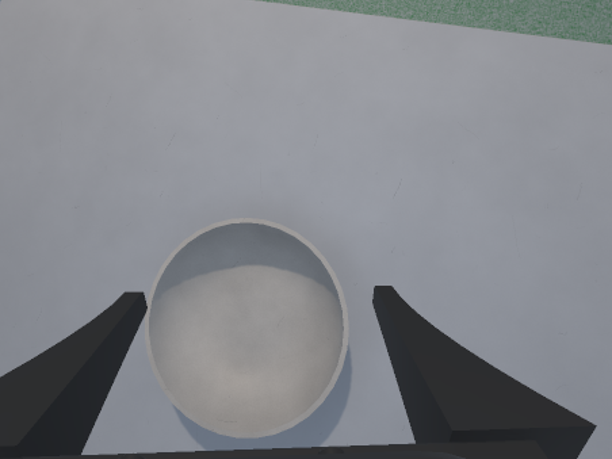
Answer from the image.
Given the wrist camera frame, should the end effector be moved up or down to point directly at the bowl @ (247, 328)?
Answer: Head down to aim at the bowl @ (247, 328).
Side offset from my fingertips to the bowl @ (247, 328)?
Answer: Close to 1.8 cm to the left.
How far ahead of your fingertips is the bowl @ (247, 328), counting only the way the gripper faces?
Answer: Roughly 7.4 cm ahead of the tips.
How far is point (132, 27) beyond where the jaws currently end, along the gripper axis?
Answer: 22.0 cm more.
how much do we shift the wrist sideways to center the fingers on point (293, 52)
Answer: Close to 1.7 cm to the right.
